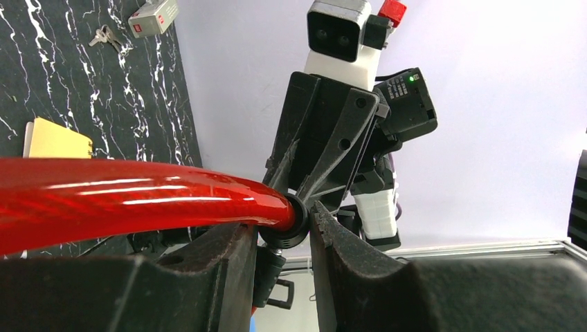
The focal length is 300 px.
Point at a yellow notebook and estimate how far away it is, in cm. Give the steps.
Pixel: (52, 142)
Edges: (25, 137), (89, 138)
Size in pixels = sqrt((89 - 25)**2 + (138 - 137)**2) = 64 px
Actual size ~ 7.3 cm
Distance = focal length * actual size / size in pixels = 300 * 7.3 / 64 = 34.2 cm
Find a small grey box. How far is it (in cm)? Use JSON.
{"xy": [151, 19], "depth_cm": 52.4}
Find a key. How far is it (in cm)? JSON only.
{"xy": [111, 38], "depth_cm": 47.9}
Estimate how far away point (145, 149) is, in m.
0.542
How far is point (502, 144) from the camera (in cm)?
73.3
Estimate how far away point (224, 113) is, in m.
0.787
